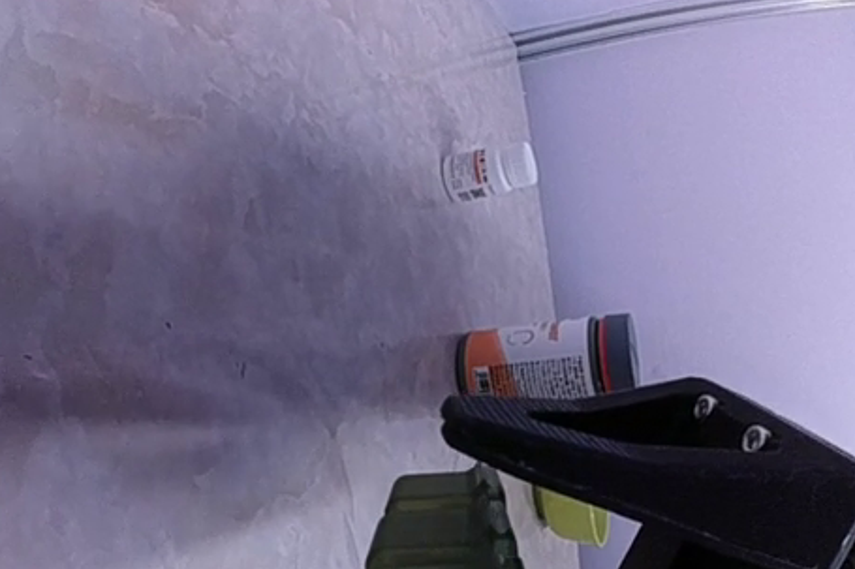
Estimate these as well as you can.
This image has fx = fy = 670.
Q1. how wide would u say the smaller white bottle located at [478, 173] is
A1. 3.3 cm

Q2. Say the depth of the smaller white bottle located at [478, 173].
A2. 43.0 cm

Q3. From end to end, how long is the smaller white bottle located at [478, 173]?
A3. 6.1 cm

